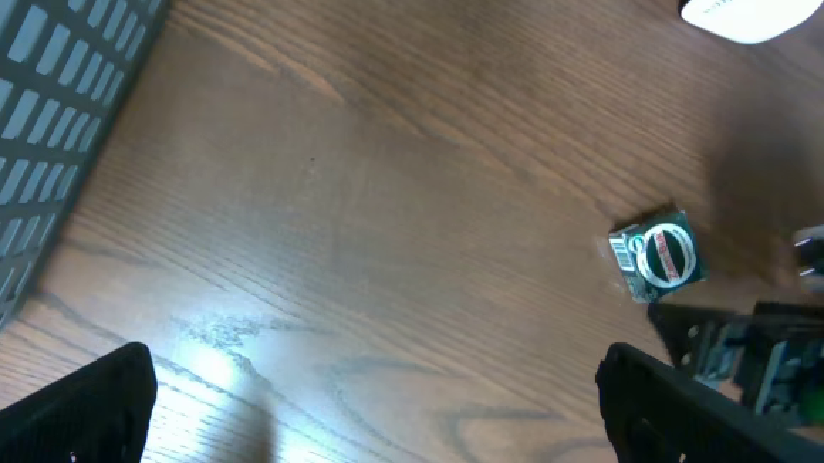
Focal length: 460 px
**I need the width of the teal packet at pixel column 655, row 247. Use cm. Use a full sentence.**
The breadth of the teal packet at pixel column 655, row 247 is about 6.7 cm.

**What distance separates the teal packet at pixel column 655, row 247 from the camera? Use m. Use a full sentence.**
The z-distance from the camera to the teal packet at pixel column 655, row 247 is 0.399 m.

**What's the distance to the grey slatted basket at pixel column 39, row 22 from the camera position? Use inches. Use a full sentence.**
Looking through the camera, the grey slatted basket at pixel column 39, row 22 is about 8.4 in away.

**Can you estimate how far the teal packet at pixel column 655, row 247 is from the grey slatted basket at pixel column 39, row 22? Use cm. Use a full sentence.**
The distance from the grey slatted basket at pixel column 39, row 22 to the teal packet at pixel column 655, row 247 is 46.0 cm.

